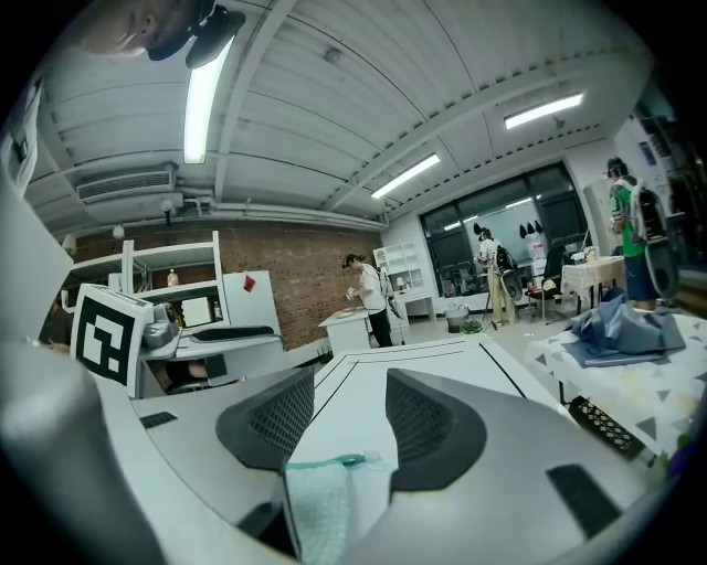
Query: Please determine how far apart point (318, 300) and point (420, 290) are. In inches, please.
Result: approx. 87.8 inches
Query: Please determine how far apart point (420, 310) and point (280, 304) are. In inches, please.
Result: approx. 121.7 inches
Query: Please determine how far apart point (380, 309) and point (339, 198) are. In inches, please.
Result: approx. 81.5 inches
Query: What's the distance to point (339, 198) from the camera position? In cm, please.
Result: approx. 277.1 centimetres
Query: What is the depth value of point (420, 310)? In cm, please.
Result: approx. 380.2 centimetres
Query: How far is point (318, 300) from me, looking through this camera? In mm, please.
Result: approx. 2945 millimetres
